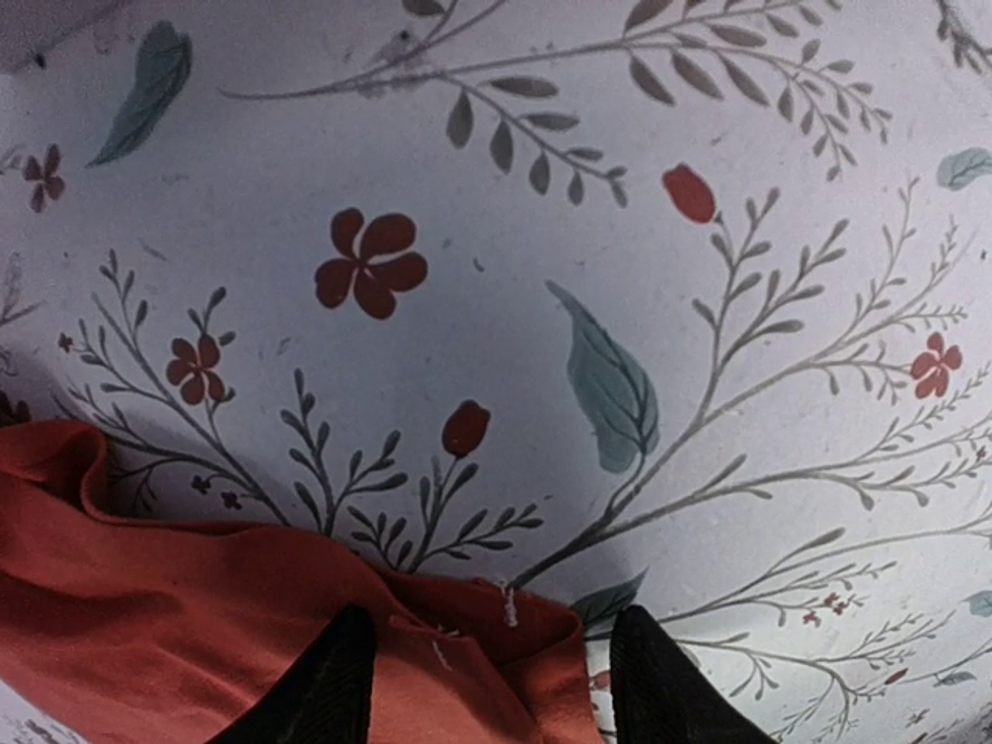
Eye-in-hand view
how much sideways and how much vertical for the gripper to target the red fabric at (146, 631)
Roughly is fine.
74 millimeters left, 2 millimeters down.
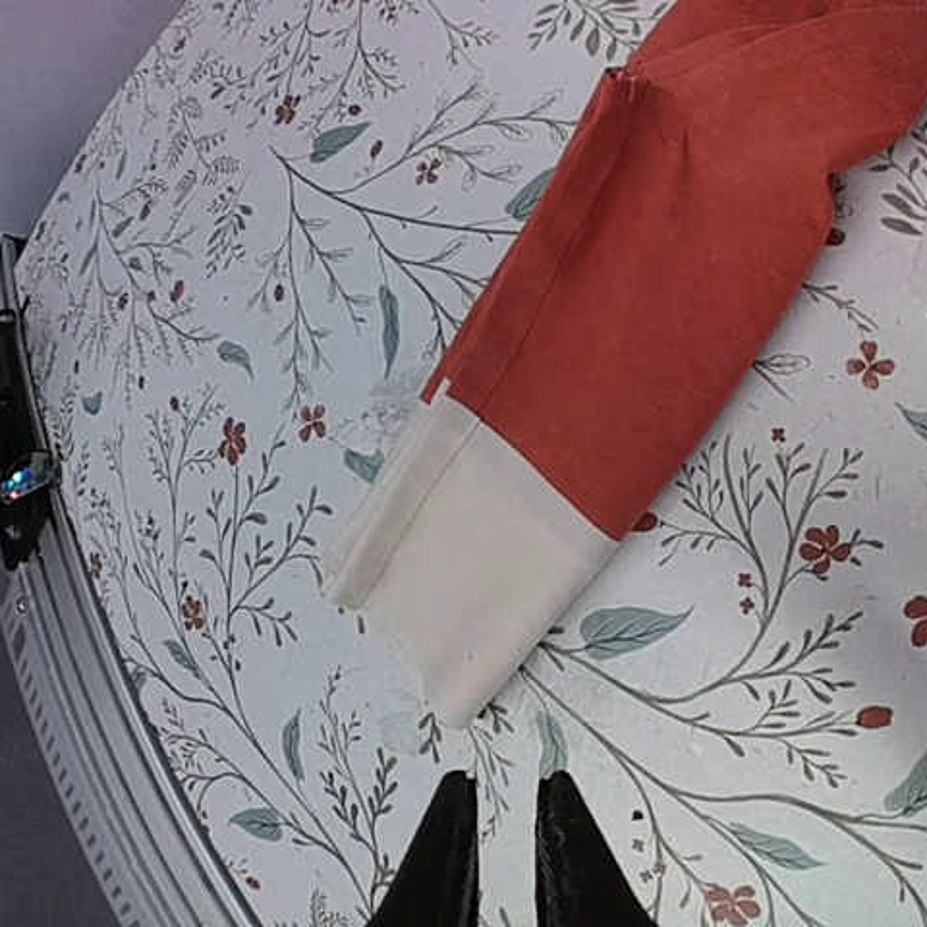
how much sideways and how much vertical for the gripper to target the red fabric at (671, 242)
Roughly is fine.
46 millimeters right, 69 millimeters up.
